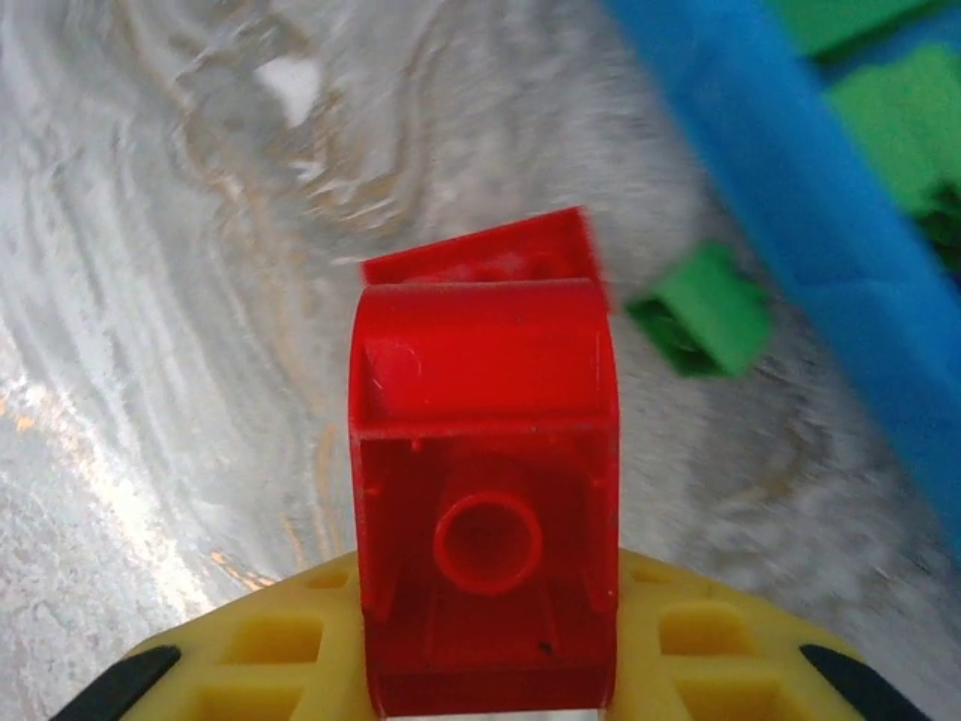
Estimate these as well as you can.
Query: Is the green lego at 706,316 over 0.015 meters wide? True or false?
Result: True
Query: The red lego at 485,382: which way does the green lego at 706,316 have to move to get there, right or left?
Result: Left
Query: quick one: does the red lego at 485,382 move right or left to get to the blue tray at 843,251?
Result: Right
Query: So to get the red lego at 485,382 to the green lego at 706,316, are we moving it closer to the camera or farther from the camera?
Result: Farther
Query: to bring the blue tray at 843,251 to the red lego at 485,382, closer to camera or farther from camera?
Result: Closer
